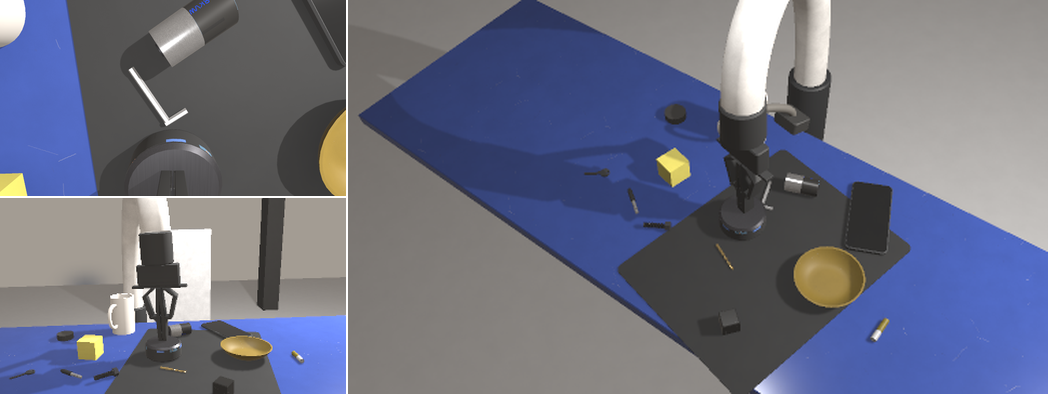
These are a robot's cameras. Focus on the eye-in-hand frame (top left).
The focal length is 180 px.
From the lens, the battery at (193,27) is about 0.129 m away.
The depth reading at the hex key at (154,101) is 0.168 m.
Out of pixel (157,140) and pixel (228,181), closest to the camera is pixel (157,140).
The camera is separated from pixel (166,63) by 0.166 m.
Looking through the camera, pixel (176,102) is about 0.175 m away.
